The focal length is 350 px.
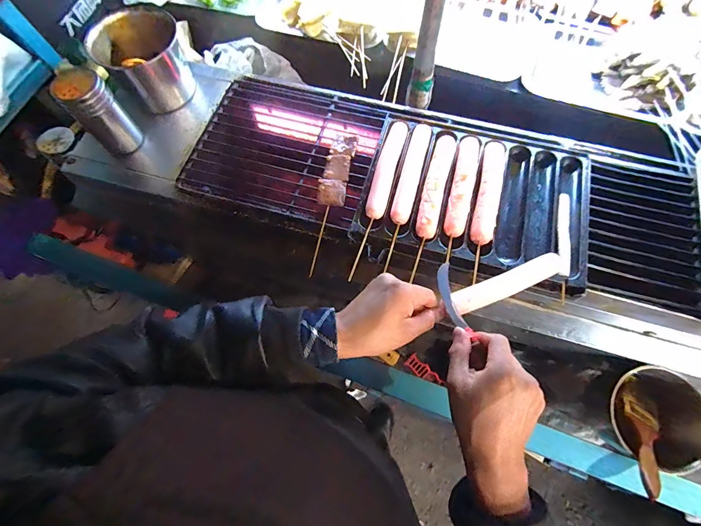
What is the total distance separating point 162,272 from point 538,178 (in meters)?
0.708

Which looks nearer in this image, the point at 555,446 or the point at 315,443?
the point at 315,443

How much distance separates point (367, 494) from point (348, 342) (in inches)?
5.22

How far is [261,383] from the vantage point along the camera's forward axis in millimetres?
364

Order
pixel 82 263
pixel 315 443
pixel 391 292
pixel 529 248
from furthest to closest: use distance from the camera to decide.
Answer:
1. pixel 82 263
2. pixel 529 248
3. pixel 391 292
4. pixel 315 443

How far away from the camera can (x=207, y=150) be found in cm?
57.3

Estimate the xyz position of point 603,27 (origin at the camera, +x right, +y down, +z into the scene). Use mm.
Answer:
(464, -432, 646)

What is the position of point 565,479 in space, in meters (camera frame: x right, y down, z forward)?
(0.799, 0.803, 1.331)

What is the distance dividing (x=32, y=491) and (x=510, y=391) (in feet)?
1.114

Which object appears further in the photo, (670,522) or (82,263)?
(670,522)

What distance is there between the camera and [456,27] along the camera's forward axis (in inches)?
25.91

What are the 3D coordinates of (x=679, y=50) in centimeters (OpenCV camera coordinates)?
(55.6, -36.0, 59.7)

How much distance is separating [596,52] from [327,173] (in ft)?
1.798

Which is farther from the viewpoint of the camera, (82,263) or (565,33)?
(82,263)

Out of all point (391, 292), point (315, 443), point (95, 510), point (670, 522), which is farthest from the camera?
point (670, 522)

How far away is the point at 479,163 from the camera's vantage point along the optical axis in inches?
20.26

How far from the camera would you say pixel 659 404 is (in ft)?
1.724

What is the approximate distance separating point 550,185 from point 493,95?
242 mm

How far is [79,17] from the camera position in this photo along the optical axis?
25.52 inches

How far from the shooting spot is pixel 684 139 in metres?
0.547

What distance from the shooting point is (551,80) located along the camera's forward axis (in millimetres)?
633

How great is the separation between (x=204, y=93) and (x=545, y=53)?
2.056ft

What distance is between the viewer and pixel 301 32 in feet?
2.215
